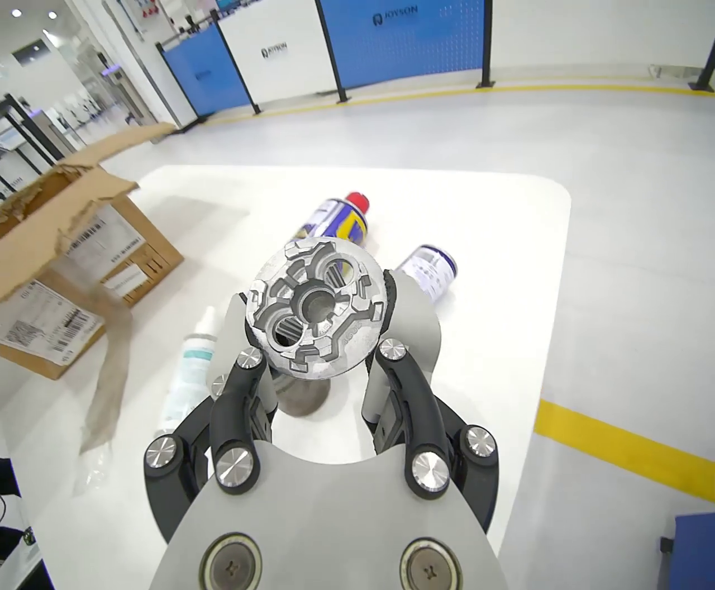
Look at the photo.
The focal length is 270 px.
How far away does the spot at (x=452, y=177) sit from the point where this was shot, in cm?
35.3 cm from the camera.
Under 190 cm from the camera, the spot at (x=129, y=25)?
No.
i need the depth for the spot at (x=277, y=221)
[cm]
It's roughly 42.0 cm from the lens.
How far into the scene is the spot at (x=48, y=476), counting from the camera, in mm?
Close to 259 mm.
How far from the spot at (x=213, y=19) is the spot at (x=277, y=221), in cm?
They're about 395.2 cm apart.
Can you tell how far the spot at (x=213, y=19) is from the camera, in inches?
109.7 in.
